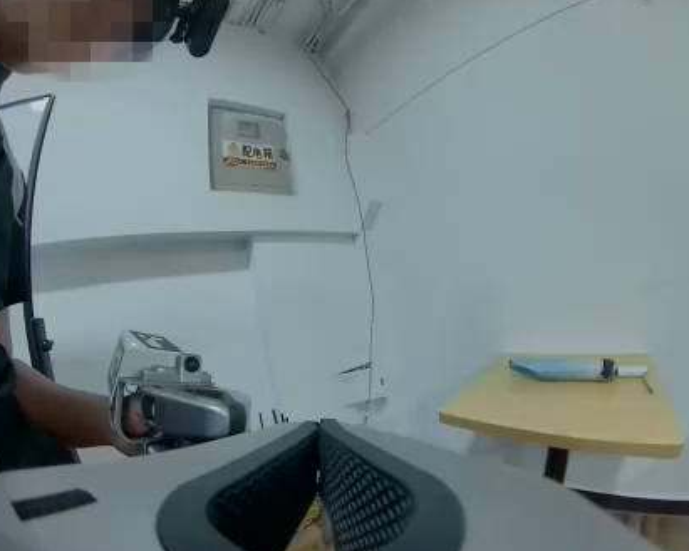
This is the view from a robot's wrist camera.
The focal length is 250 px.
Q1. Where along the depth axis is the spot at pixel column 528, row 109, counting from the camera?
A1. 85 centimeters

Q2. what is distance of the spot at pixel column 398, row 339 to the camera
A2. 148 centimeters

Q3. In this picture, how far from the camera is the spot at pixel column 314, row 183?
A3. 141 centimeters

